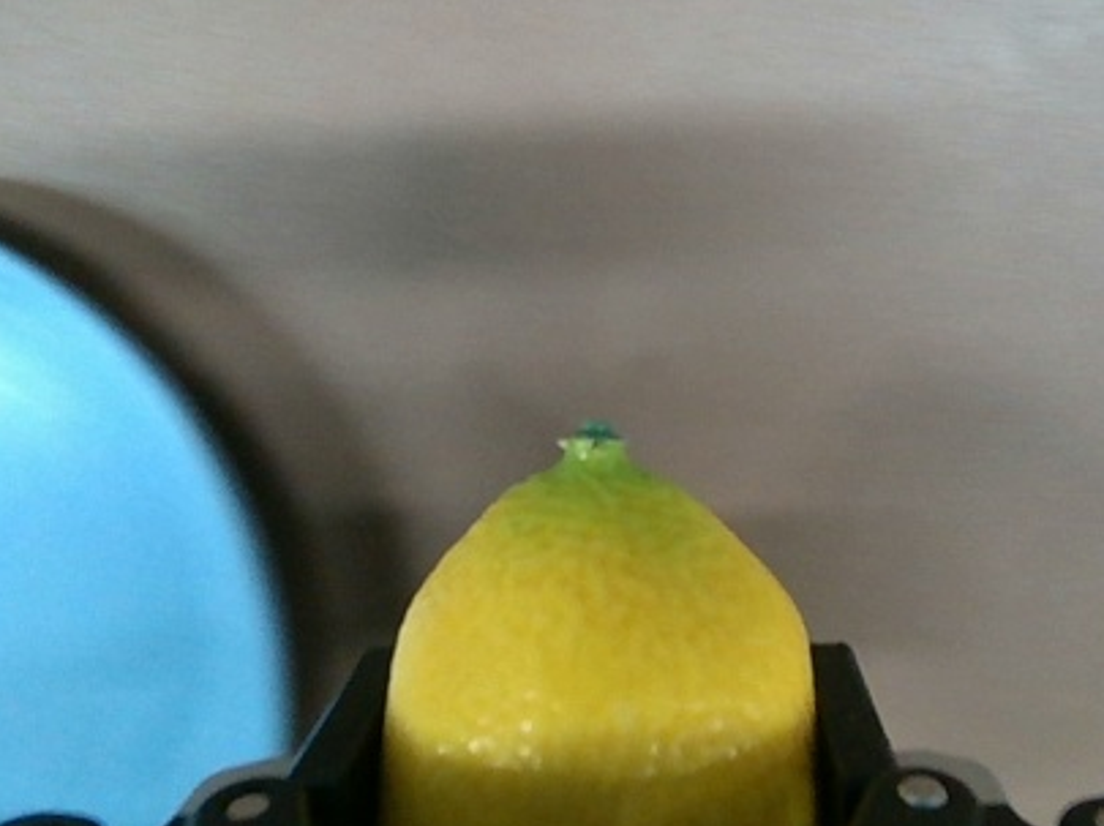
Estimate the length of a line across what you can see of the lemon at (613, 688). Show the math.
Actual size ~ 5.1 cm
Endpoints: (391, 688), (810, 688)
Size in the image = 810 - 391 = 419 px
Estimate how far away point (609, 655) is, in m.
0.120
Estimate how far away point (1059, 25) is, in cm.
19.7
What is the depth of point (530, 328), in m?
0.219
